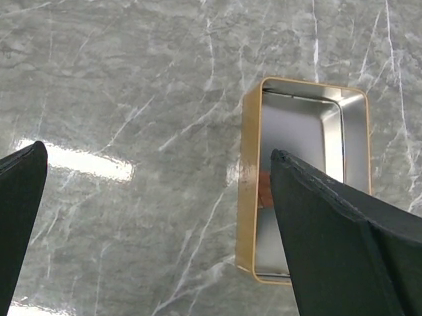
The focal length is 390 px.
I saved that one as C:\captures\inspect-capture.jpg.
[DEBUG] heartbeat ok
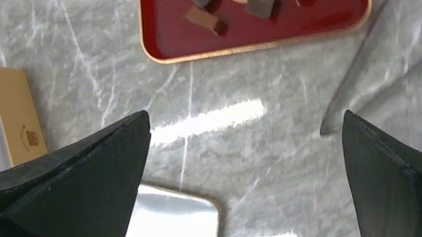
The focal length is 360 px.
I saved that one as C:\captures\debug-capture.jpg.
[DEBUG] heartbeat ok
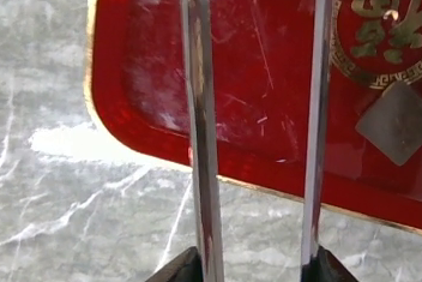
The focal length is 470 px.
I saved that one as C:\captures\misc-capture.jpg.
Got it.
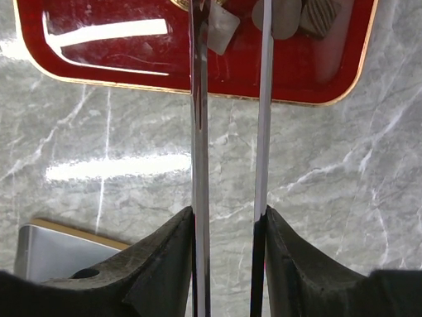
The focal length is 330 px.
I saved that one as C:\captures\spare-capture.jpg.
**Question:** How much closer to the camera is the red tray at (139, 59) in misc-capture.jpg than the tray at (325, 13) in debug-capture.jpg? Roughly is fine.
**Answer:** 15 cm.

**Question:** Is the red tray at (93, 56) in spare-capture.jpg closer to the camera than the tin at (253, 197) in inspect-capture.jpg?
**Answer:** Yes.

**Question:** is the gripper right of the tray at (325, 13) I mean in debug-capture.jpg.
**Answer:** No.

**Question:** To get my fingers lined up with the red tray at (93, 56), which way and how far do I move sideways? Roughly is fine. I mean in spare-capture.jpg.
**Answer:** Left by 11 cm.

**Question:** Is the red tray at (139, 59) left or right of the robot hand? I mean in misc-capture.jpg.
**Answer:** Left.

